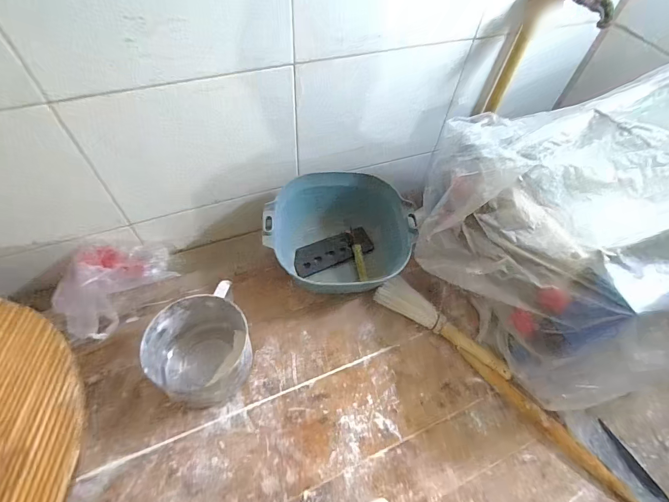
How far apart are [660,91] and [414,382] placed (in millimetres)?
578

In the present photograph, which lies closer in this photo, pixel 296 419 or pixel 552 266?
pixel 552 266

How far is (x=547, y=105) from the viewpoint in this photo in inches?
34.27

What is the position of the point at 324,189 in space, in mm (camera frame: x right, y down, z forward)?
(-19, -119, 687)

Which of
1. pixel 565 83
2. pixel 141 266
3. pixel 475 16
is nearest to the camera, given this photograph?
pixel 475 16

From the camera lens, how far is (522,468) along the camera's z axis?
515mm

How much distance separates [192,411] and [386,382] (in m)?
0.300

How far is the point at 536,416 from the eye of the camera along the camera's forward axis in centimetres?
53.7

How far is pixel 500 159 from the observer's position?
523 mm

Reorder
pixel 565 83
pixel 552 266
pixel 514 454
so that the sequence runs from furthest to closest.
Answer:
pixel 565 83 > pixel 514 454 > pixel 552 266

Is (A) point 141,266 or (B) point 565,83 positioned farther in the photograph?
(B) point 565,83

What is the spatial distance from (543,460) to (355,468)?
0.278 metres

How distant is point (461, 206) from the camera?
55.0cm

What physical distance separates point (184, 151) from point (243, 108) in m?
0.134

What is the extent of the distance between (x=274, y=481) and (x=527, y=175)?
55.4 centimetres

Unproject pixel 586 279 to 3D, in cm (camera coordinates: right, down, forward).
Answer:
(29.8, 3.3, 41.9)

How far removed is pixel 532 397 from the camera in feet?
1.805

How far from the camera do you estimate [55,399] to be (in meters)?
0.390

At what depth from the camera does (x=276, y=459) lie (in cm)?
49.7

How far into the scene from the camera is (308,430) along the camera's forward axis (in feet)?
1.706

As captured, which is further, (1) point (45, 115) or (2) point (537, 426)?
(2) point (537, 426)

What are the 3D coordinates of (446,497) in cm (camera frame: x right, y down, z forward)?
(15.3, 33.8, 48.7)

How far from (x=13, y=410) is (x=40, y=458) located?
6.6 centimetres
